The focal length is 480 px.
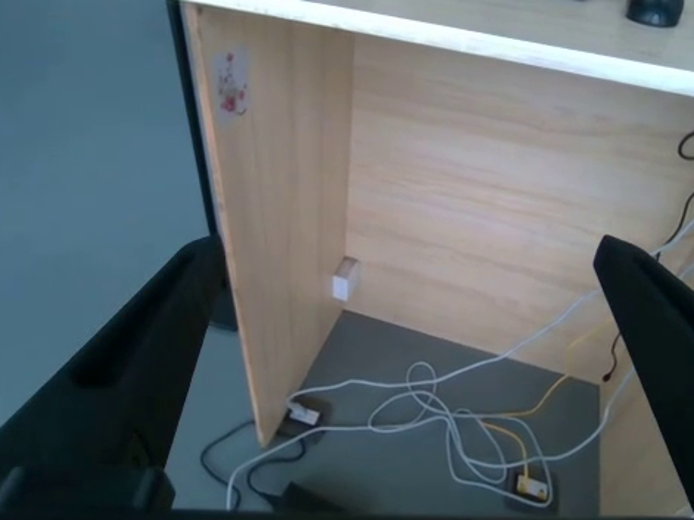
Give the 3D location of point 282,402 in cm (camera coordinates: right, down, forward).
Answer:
(-14.6, 33.4, 115.9)

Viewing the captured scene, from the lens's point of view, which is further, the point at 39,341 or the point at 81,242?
the point at 81,242

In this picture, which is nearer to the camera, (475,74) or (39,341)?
(475,74)

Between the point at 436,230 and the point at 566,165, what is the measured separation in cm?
32.3

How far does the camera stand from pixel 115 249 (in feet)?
5.24

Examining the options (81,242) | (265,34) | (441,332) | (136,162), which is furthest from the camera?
(136,162)

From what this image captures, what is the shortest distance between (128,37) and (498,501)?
2.00 meters

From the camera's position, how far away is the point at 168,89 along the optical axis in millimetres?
1914

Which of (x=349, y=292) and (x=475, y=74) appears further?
(x=349, y=292)

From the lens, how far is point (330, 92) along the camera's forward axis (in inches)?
35.96

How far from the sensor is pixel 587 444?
1148 millimetres

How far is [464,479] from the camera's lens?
3.637ft

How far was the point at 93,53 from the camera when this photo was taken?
201.6cm

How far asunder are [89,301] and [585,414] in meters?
1.39

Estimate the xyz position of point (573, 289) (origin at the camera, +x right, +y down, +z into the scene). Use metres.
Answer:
(0.535, 0.069, 1.122)

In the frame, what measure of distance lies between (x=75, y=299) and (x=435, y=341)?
1039mm

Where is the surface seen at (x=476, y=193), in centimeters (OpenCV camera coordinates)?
(28.7, -14.4, 106.4)

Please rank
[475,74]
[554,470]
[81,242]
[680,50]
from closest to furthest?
1. [680,50]
2. [475,74]
3. [554,470]
4. [81,242]

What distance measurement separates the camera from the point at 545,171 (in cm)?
98.0

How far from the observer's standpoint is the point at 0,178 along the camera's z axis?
1843 mm

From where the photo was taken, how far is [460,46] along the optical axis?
42.2 cm

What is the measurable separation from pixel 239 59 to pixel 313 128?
0.912 ft

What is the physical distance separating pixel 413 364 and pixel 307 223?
545 millimetres
